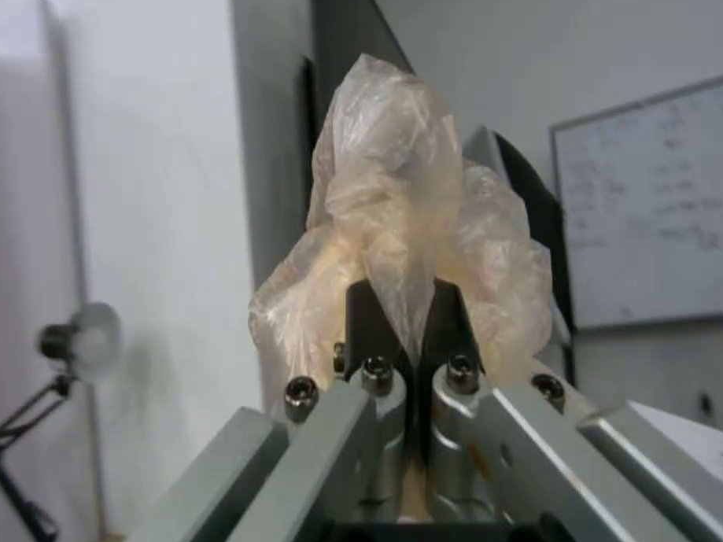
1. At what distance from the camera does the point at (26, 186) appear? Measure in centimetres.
101.6
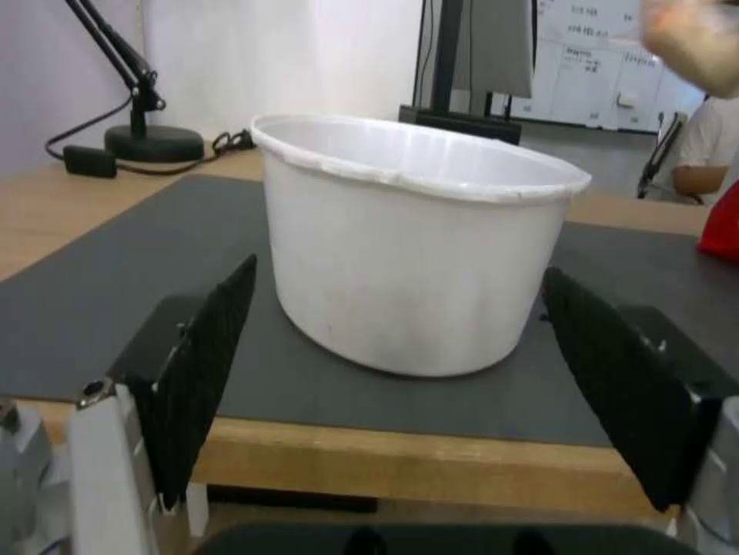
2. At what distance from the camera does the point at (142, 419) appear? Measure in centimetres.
7.9
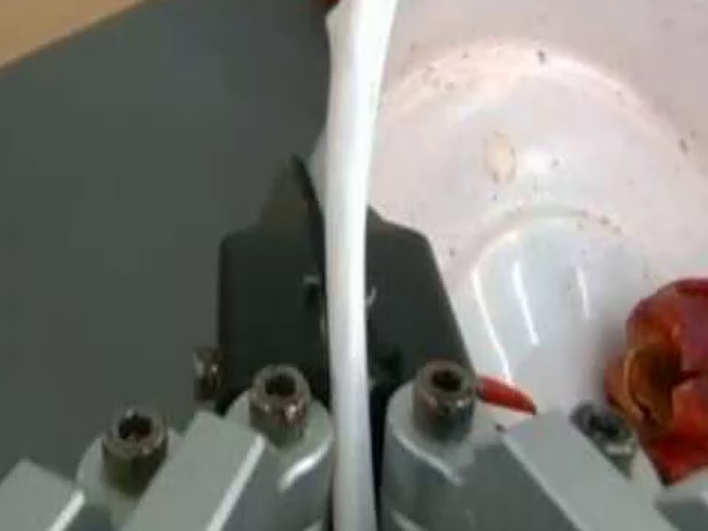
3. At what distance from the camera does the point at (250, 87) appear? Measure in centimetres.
46.5
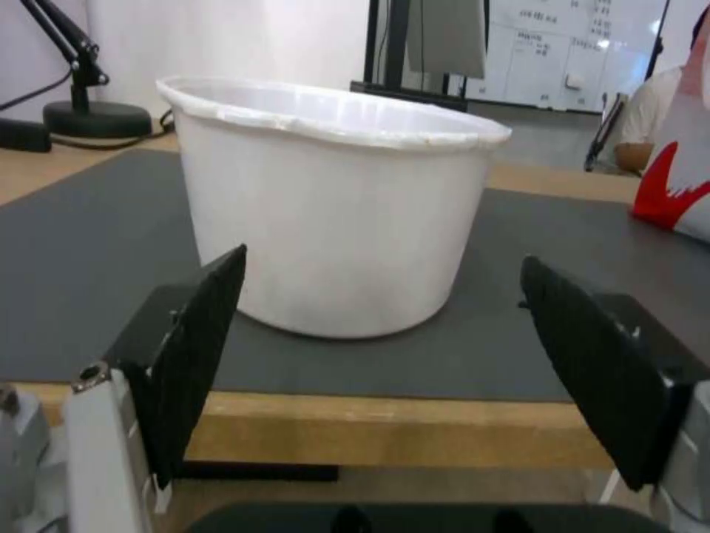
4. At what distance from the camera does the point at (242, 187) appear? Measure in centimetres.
18.3
